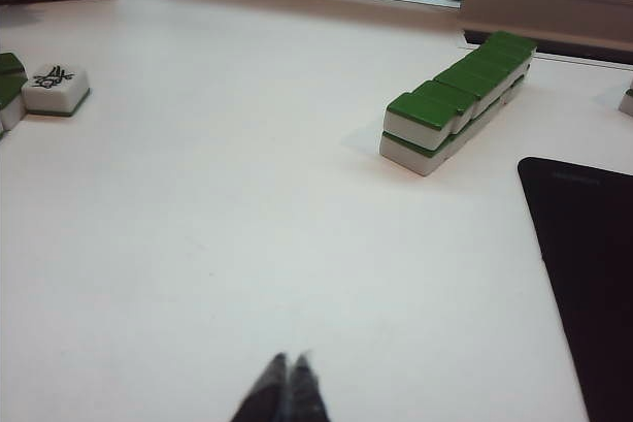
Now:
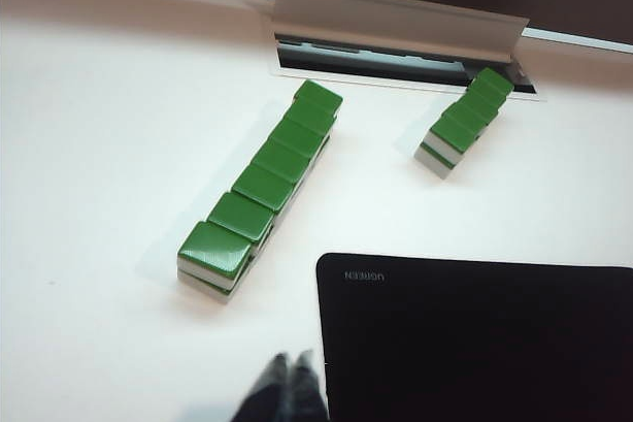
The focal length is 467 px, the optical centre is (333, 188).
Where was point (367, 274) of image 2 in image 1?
[578, 179]
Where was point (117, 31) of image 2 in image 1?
[328, 18]
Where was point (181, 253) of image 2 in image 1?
[388, 108]
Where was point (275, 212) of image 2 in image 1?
[478, 97]
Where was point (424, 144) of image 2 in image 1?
[631, 91]
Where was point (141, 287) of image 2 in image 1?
[347, 153]
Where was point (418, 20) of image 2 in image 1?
[608, 14]
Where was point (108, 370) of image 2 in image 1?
[318, 199]
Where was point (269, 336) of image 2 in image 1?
[471, 206]
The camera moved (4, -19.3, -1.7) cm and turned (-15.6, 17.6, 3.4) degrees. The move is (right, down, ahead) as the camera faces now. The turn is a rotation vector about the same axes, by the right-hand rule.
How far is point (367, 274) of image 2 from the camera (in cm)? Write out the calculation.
Same point in image 1: (578, 179)
Lens distortion: small
With the camera's turn undone = (578, 179) rotated by (15.6, -17.6, -3.4) degrees = (418, 45)
Parallax in y = 45 - 274 = -229 px
Pixels from centre = 45 - 188 = -143 px
Depth = (focal length * move down - pixels from centre * move ahead) / parallax = (467 * (-19.3) - (-143) * (-1.7)) / (-229) = (-9013.1 - 243.1) / (-229) = -9256.2 / (-229) = 40.4 cm
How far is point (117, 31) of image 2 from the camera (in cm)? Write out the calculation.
Same point in image 1: (328, 18)
Lens distortion: small
With the camera's turn undone = (328, 18) rotated by (15.6, -17.6, -3.4) degrees = (148, -159)
Parallax in y = -159 - 31 = -190 px
Pixels from centre = -159 - 188 = -347 px
Depth = (focal length * move down - pixels from centre * move ahead) / parallax = (467 * (-19.3) - (-347) * (-1.7)) / (-190) = (-9013.1 - 589.9) / (-190) = -9603 / (-190) = 50.5 cm
